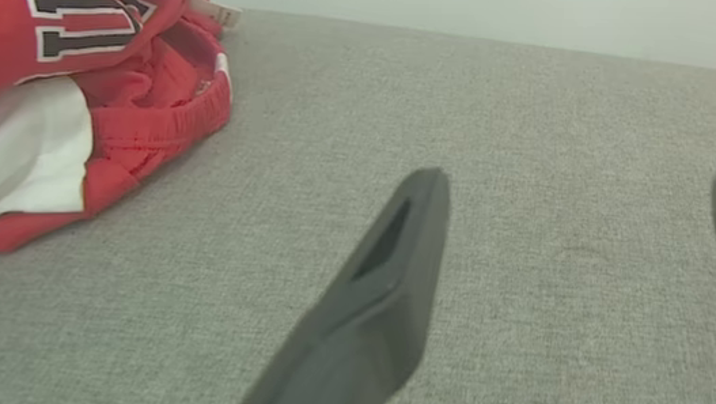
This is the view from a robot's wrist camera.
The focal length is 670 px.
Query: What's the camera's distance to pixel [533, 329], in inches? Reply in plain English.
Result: From the lens, pixel [533, 329] is about 9 in away.
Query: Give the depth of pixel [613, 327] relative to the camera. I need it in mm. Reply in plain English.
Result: Seen from the camera, pixel [613, 327] lies at a depth of 234 mm.
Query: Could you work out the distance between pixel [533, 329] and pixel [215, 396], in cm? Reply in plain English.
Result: Taking depth into account, pixel [533, 329] and pixel [215, 396] are 11 cm apart.
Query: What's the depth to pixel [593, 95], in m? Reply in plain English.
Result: From where the picture was taken, pixel [593, 95] is about 0.38 m away.
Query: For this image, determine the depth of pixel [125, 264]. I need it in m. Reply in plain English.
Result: From the lens, pixel [125, 264] is about 0.29 m away.
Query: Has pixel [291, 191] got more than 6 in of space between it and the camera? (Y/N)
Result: Y.
